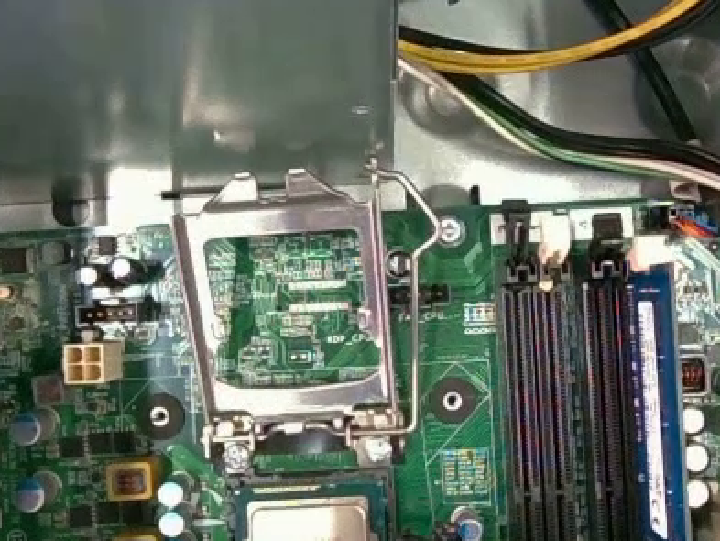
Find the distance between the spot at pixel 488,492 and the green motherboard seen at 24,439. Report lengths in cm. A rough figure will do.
Roughly 12 centimeters.
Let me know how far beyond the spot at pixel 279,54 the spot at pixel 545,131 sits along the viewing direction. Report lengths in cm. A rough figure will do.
Roughly 9 centimeters.
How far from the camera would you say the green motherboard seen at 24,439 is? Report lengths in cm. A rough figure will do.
Roughly 18 centimeters.
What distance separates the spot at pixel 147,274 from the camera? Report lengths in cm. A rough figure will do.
Roughly 19 centimeters.
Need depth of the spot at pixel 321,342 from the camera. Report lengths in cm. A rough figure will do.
Roughly 19 centimeters.
